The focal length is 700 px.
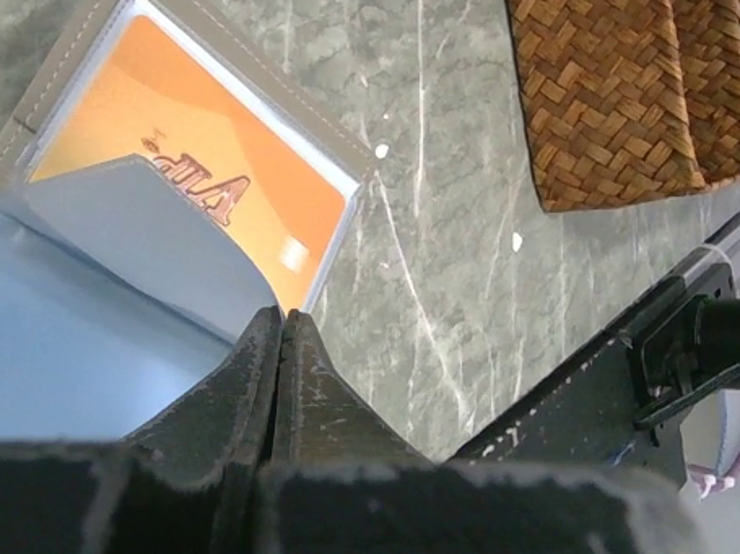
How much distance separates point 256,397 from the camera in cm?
9.5

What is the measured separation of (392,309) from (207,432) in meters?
0.205

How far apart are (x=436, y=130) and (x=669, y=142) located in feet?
0.355

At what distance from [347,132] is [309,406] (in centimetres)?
18.9

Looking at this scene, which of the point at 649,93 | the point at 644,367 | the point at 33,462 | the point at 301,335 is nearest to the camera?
the point at 33,462

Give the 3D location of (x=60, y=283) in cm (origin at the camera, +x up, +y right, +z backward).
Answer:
(-0.2, -7.1, -15.7)

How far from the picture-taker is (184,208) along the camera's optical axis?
176 mm

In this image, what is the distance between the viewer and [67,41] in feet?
0.591

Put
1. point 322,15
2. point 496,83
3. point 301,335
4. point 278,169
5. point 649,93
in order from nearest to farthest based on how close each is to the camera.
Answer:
point 301,335 → point 278,169 → point 322,15 → point 649,93 → point 496,83

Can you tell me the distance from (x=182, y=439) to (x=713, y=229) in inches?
23.50

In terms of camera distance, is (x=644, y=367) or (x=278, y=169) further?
(x=644, y=367)

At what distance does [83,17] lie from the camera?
178 millimetres

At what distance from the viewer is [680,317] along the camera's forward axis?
492mm

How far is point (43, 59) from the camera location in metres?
0.182

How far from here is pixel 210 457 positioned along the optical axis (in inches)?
2.93

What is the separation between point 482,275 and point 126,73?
206 mm

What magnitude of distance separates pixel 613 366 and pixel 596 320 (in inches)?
1.27

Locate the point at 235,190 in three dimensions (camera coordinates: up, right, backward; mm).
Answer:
(24, -38, -196)

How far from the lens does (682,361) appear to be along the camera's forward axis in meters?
0.473

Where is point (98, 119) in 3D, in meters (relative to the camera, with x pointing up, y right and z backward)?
(0.039, -0.067, -0.167)

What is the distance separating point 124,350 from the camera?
167 mm

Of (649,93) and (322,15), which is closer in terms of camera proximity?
(322,15)

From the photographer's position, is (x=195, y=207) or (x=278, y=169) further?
(x=278, y=169)
